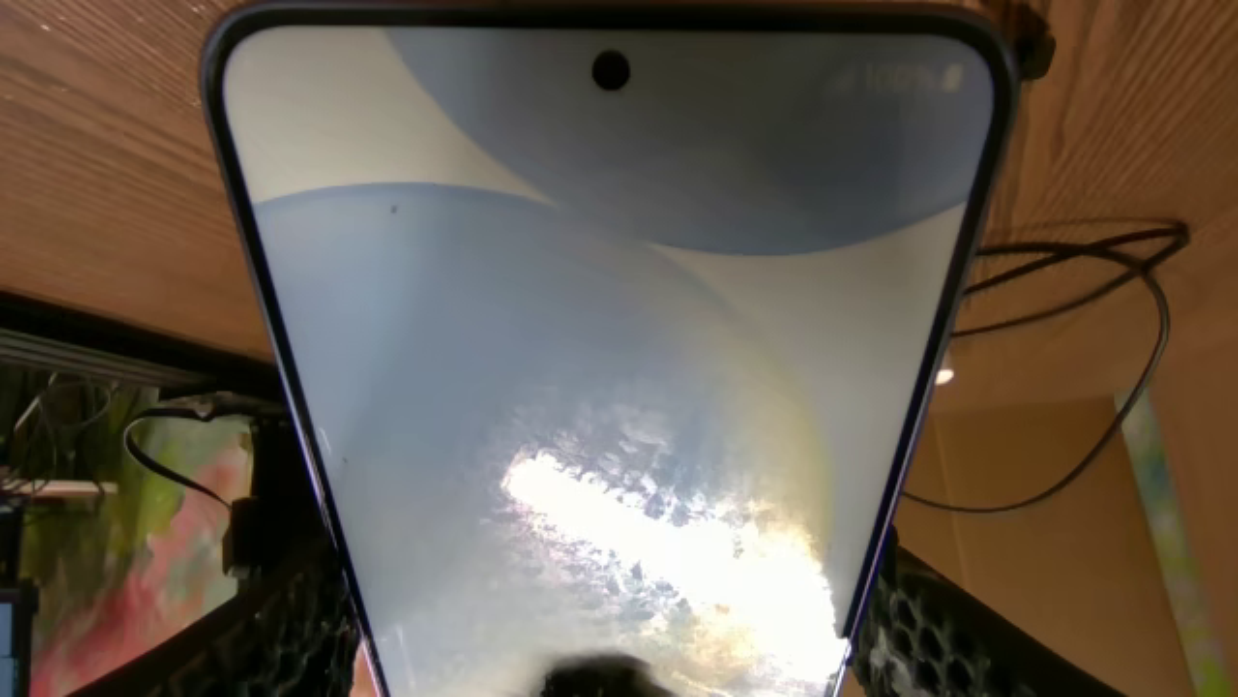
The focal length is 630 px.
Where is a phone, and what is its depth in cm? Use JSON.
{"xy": [608, 219], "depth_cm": 6.1}
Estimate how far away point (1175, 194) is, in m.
0.28
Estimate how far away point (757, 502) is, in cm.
7.9
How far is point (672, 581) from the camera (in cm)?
8.5
